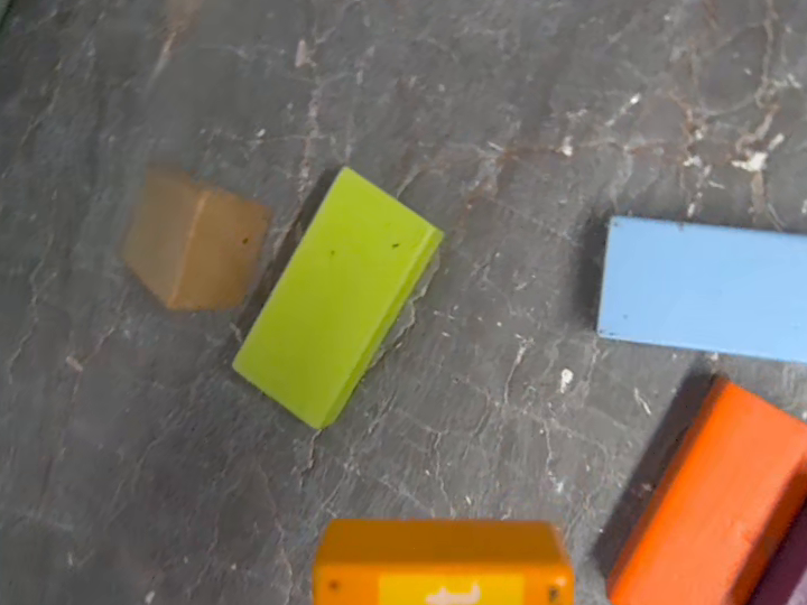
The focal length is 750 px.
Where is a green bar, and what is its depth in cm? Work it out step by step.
Position in the image: (361, 257)
Endpoints: (277, 401), (394, 199)
Apparent span = √((394 - 277)² + (401 - 199)²) = 233 px
Real span ≈ 6.0 cm
Distance from the camera = focal length × real span / apparent span = 750 × 6.0 / 233 = 19.3 cm
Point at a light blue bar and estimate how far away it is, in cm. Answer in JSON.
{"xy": [713, 289], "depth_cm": 18.3}
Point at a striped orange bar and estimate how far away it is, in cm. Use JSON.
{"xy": [444, 602], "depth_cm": 8.3}
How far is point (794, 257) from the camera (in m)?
0.180
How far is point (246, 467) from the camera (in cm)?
22.1
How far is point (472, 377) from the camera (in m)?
0.208
